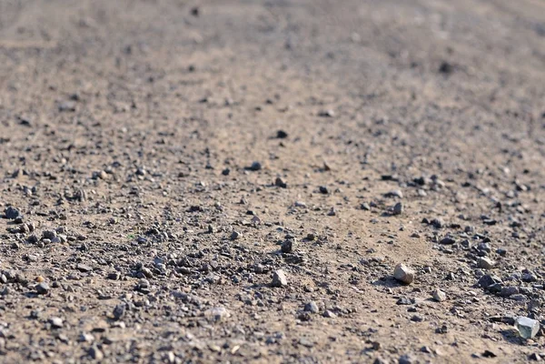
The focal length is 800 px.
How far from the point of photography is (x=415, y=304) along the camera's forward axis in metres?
5.21

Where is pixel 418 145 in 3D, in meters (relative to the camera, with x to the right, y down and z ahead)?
(1.64, -0.41, 9.01)

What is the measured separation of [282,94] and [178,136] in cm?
244

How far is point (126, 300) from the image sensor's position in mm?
4758

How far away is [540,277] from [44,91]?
20.3 feet

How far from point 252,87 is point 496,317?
5.88m

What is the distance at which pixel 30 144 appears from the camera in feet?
25.2

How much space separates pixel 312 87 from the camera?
10805 mm

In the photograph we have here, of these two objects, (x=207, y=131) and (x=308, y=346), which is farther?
(x=207, y=131)

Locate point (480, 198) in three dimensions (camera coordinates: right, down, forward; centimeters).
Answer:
(200, 16, 770)

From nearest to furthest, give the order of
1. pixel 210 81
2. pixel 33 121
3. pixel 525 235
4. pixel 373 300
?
pixel 373 300 → pixel 525 235 → pixel 33 121 → pixel 210 81

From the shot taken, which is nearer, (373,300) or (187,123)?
(373,300)

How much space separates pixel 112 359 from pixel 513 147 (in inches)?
269

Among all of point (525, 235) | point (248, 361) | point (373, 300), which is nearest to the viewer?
point (248, 361)

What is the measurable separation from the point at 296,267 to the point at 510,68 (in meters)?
10.1

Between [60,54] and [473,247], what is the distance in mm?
7292

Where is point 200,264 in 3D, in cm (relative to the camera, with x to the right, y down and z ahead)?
(-48, 55, 536)

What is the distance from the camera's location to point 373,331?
15.6 ft

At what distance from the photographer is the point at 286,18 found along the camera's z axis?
15.7 meters

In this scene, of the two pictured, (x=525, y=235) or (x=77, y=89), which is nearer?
(x=525, y=235)

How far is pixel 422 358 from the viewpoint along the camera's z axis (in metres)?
4.52

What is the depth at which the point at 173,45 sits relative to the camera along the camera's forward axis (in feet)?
40.6

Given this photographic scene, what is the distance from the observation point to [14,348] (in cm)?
417
